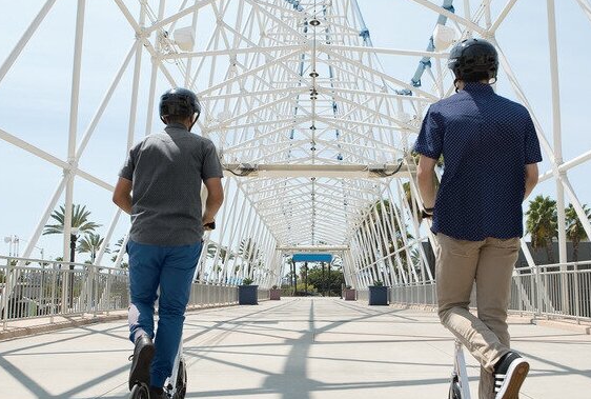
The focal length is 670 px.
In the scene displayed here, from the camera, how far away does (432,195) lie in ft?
9.29

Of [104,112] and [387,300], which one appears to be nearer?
[104,112]

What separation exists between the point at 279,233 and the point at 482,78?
65655 mm

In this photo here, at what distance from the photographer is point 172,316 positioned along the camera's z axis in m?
3.34

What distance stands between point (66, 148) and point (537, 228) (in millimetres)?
36260

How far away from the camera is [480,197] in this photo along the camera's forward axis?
269cm

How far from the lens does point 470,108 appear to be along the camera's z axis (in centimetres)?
277

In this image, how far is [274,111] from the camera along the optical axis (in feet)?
112

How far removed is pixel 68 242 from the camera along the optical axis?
39.8ft

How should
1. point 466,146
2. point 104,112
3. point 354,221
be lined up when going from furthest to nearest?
point 354,221 > point 104,112 > point 466,146

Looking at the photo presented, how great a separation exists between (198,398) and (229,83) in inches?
632

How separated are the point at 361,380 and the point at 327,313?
1431cm

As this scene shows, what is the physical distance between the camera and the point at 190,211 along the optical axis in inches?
132

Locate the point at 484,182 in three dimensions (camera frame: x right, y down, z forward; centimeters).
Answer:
(76, -7, 269)

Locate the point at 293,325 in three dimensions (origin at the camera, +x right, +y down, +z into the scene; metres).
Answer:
(-0.03, 2.14, 11.35)

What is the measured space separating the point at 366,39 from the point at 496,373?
30.1 metres

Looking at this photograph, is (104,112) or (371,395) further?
(104,112)

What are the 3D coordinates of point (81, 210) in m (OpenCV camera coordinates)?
(-18.48, 0.91, 57.94)

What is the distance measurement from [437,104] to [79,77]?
10222mm

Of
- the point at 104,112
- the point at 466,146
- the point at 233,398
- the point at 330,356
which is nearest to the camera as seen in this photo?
the point at 466,146

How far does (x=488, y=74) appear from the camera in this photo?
9.61 ft

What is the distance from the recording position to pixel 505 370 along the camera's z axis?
2392 mm

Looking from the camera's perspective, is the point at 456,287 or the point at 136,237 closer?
the point at 456,287
